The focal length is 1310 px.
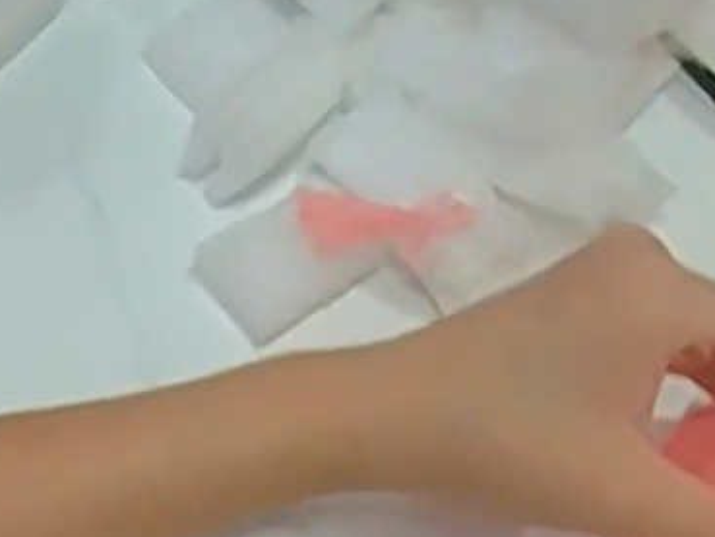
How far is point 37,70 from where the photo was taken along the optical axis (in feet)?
1.343

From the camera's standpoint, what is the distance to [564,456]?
0.295 m

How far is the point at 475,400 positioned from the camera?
29.6 cm

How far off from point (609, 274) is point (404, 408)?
52 mm

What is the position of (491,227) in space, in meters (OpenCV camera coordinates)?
(0.035, -0.011, 0.380)

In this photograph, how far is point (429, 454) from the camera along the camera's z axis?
296 mm

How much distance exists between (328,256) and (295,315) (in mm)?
21

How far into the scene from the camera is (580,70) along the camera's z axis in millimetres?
383

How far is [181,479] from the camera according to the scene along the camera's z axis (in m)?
0.296

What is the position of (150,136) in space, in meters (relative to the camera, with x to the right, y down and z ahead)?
(-0.065, -0.041, 0.407)

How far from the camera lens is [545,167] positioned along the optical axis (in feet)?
1.289

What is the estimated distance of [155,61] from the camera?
0.418 m

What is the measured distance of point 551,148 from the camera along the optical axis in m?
0.391

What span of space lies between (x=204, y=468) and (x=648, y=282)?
0.104m

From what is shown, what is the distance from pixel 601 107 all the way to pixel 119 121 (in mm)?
141

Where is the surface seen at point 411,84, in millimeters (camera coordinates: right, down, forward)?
(15, -55, 404)
